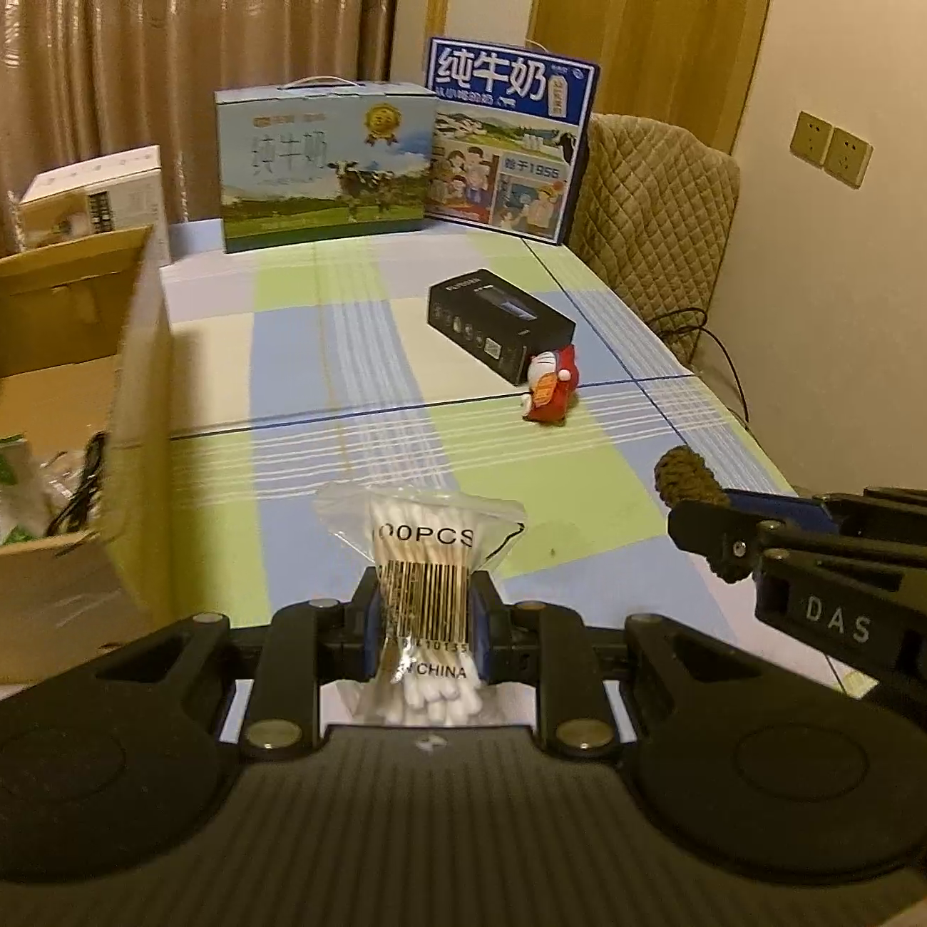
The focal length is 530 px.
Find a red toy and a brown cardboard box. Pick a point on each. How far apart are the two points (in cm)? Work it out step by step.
Red toy: at (552, 374), depth ≈ 43.0 cm
Brown cardboard box: at (49, 346), depth ≈ 41.2 cm
Gap in the image plane ≈ 47.2 cm
Depth gap = 43.0 − 41.2 = 1.8 cm
Distance = √(gap in the image plane² + depth gap²) = √(47.2² + 1.8²) = 47.2 cm
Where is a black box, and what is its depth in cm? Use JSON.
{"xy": [488, 316], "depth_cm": 47.6}
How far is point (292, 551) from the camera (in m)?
0.335
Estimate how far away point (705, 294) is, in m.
0.983
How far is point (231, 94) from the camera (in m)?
0.508
